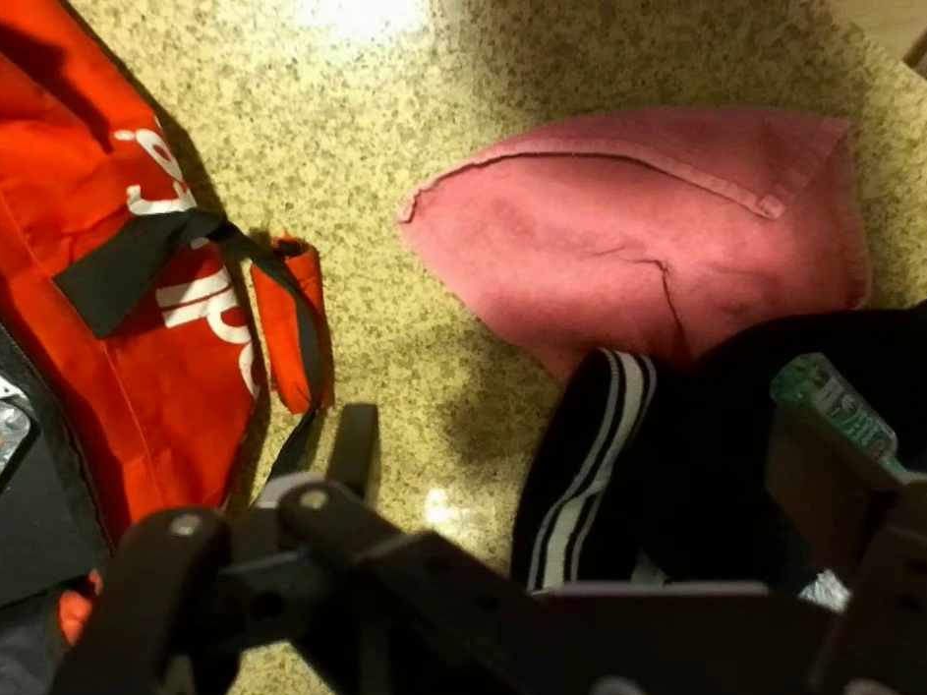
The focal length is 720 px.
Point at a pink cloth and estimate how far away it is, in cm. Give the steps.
Pixel: (646, 229)
Endpoints: (431, 270), (856, 207)
Size in pixels = √((856 - 431)² + (270 - 207)²) = 430 px
True size ≈ 25.4 cm
Distance = focal length · true size / size in pixels = 720 · 25.4 / 430 = 42.5 cm
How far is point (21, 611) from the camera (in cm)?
44.5
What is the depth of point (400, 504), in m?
0.51
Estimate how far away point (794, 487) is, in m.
0.15
